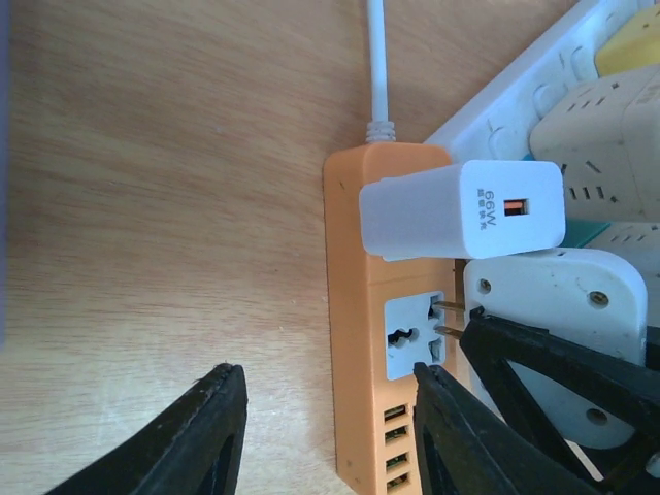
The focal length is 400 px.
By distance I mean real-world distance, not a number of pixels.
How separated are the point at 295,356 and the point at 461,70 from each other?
0.174 m

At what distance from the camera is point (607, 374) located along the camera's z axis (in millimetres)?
115

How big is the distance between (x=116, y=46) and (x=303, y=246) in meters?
0.101

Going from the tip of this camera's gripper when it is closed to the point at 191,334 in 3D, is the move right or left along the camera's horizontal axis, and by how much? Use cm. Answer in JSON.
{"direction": "left", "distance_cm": 5.3}

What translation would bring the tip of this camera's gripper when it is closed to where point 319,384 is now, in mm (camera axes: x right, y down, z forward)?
(-4, 30, 89)

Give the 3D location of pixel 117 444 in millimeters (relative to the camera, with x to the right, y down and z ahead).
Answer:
(-76, 72, 144)

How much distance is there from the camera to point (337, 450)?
189mm

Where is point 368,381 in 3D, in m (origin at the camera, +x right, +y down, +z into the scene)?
(0.017, 0.055, 0.162)

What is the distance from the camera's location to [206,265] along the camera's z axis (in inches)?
6.18

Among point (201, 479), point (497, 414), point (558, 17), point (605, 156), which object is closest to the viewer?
point (201, 479)

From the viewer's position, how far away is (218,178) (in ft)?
0.517

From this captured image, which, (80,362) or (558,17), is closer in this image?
(80,362)

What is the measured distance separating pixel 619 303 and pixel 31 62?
19.6 centimetres

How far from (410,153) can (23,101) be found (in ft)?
0.442

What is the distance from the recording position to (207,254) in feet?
0.515

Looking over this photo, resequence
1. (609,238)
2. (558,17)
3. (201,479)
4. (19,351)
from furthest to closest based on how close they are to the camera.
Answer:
1. (558,17)
2. (609,238)
3. (19,351)
4. (201,479)

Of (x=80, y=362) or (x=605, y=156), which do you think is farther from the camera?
(x=605, y=156)

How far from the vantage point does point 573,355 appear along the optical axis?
123mm

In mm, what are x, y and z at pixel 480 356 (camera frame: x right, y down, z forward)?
(57, 41, 148)

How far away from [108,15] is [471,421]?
6.37 inches

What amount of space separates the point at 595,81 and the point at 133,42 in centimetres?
21.0

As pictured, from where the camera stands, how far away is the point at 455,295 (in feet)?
0.589

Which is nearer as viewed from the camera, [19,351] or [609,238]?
[19,351]

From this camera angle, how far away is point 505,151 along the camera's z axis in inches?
7.65

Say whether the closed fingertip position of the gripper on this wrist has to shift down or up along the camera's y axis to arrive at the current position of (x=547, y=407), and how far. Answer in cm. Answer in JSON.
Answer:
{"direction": "down", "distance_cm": 2.3}

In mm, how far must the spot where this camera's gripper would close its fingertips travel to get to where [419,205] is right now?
62

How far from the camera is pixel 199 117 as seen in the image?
0.153 metres
